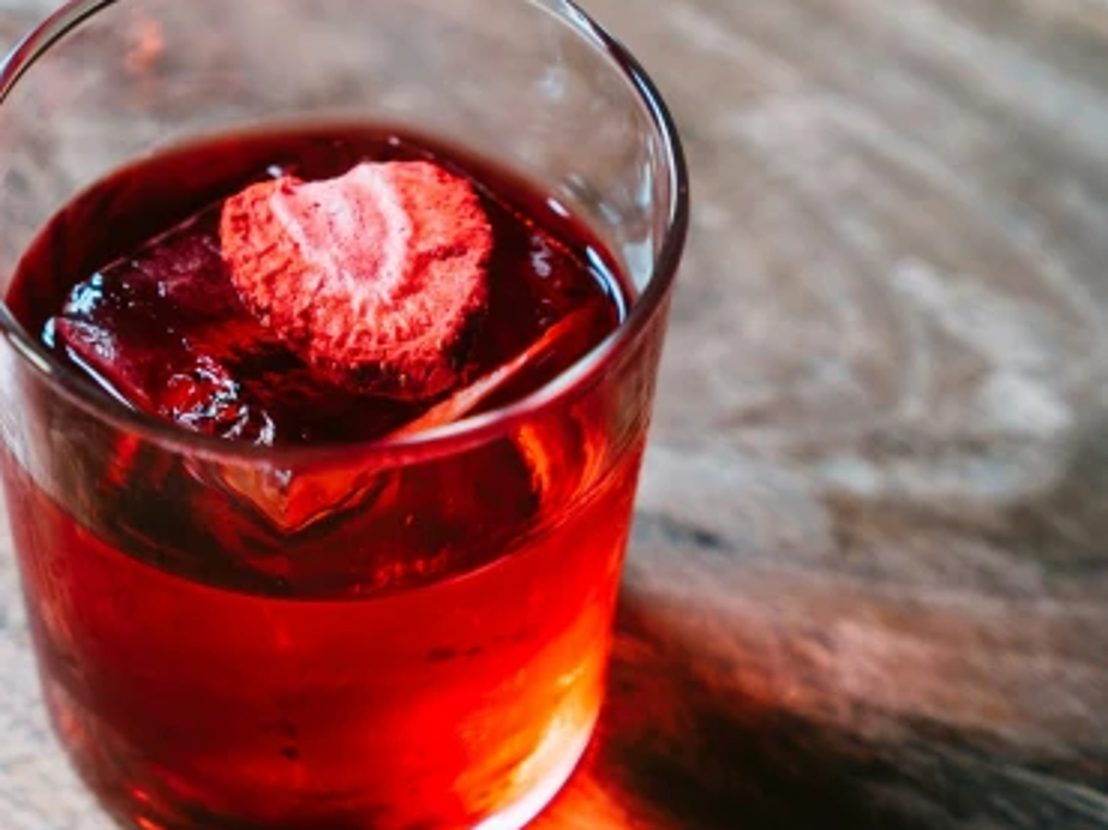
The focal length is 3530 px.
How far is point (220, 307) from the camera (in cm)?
42.6
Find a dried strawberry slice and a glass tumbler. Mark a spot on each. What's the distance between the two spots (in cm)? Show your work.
Dried strawberry slice: pixel (363, 271), depth: about 41.9 cm
Glass tumbler: pixel (336, 555), depth: about 39.7 cm
Gap across the image: about 3.2 cm
Depth gap = 41.9 - 39.7 = 2.2 cm
Distance = sqrt(gap across the image^2 + depth gap^2) = sqrt(3.2^2 + 2.2^2) = 3.9 cm
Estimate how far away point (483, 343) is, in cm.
42.3
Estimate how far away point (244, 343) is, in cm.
42.2
